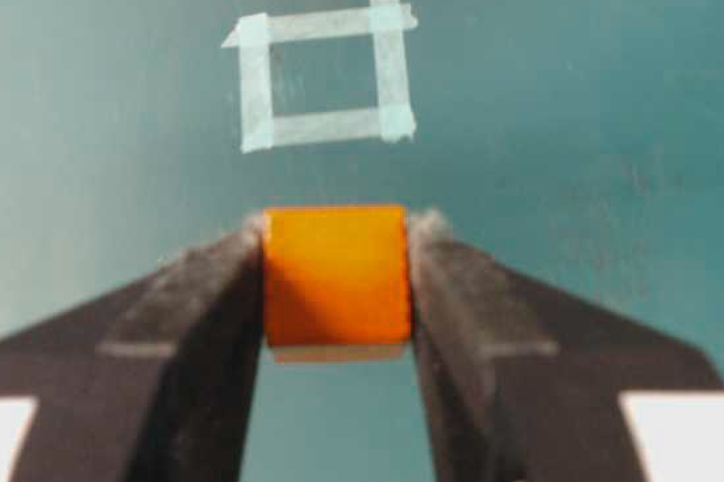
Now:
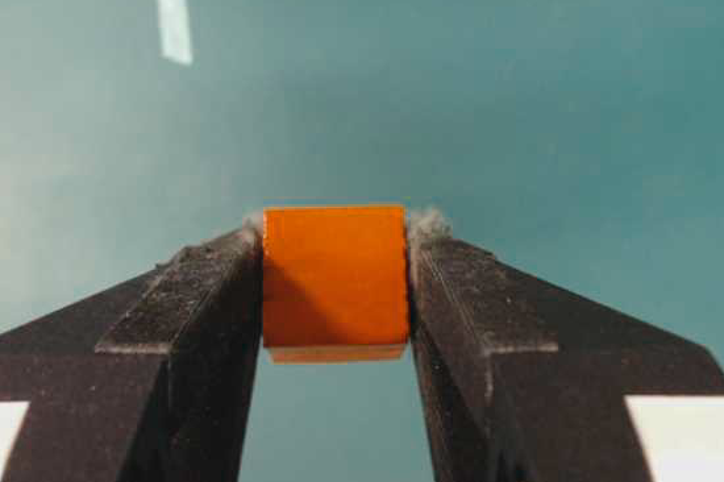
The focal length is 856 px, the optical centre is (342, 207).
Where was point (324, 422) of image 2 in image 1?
out of view
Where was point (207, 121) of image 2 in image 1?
out of view
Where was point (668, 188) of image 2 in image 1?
out of view
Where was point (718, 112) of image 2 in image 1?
out of view
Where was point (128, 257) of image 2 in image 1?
out of view
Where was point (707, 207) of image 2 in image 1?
out of view
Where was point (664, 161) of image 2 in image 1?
out of view
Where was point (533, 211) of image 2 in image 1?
out of view
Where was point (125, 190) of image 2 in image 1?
out of view
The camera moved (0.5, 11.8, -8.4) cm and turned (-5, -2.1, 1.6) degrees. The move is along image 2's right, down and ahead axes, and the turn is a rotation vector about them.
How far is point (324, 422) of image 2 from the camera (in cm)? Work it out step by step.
Same point in image 1: out of view, so can't triangulate
Depth by eye ≈ 30.7 cm
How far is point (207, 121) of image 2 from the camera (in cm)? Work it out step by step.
Same point in image 1: out of view, so can't triangulate
Depth by eye ≈ 34.3 cm
